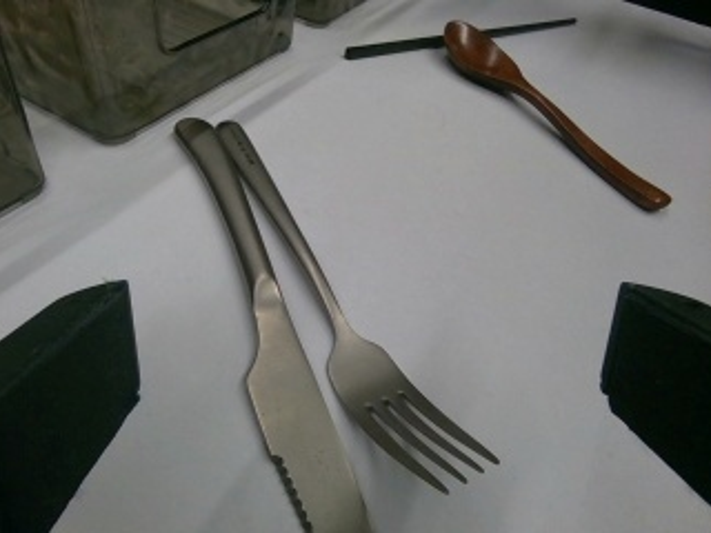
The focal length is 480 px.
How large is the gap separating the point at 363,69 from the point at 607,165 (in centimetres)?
15.1

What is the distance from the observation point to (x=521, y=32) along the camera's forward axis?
0.387m

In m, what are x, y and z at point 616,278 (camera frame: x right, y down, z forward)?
(0.114, 0.005, 0.217)

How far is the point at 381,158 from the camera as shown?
24.4 centimetres

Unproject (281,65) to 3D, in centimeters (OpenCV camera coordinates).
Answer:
(-4.5, -12.1, 28.8)

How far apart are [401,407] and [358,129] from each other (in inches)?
6.18

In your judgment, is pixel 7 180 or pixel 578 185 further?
pixel 578 185

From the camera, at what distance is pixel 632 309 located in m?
0.080

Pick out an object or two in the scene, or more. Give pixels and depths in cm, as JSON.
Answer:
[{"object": "silver metal knife", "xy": [272, 367], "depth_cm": 15.5}, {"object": "silver metal fork", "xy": [352, 356], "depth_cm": 16.4}]

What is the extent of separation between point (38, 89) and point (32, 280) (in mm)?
106

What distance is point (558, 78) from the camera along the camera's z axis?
34.4 centimetres

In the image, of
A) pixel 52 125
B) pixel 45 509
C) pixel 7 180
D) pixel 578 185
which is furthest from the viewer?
pixel 578 185

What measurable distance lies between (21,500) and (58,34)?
0.194 metres

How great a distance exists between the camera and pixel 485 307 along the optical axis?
0.191 meters

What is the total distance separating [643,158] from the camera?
290mm

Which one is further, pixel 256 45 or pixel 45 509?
pixel 256 45

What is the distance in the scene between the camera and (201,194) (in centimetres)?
20.3

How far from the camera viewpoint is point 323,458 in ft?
0.458
